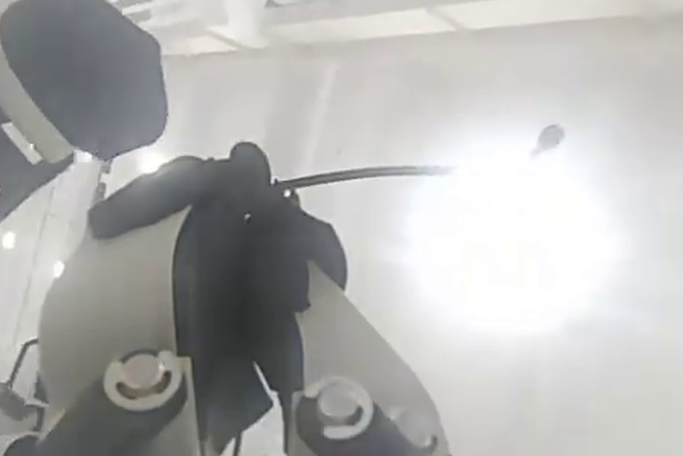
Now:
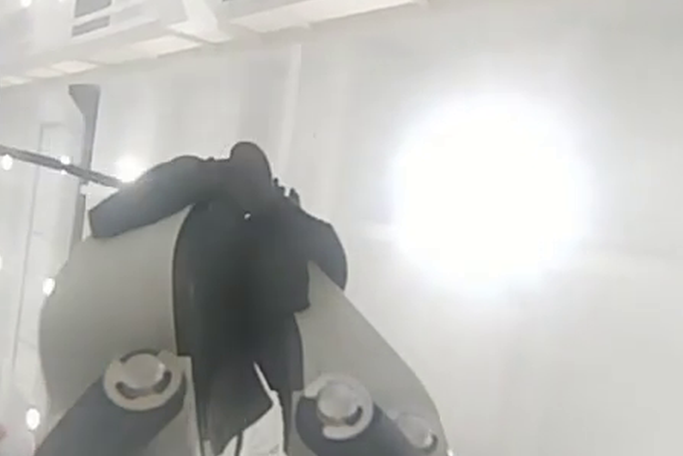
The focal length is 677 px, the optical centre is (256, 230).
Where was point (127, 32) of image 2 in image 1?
[166, 28]
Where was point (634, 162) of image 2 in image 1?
[660, 215]
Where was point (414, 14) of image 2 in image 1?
[455, 42]
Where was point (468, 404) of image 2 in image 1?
[464, 437]
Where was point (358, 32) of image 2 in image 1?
[396, 54]
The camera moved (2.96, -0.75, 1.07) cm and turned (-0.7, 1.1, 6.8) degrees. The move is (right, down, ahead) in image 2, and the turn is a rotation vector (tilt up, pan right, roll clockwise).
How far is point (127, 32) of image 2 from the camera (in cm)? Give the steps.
Same point in image 1: (166, 28)
Lens distortion: small
With the camera's turn undone = (166, 28) rotated by (0.7, -1.1, -6.8) degrees = (128, 31)
Parallax in x = 128 - 127 = 1 px, too small to triangulate
Depth by eye ≈ 584.9 cm
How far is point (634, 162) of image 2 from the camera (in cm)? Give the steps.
Same point in image 1: (660, 215)
Lens distortion: small
With the camera's turn undone = (660, 215) rotated by (0.7, -1.1, -6.8) degrees = (638, 160)
Parallax in x = 638 - 634 = 4 px, too small to triangulate
Depth by eye ≈ 387.5 cm
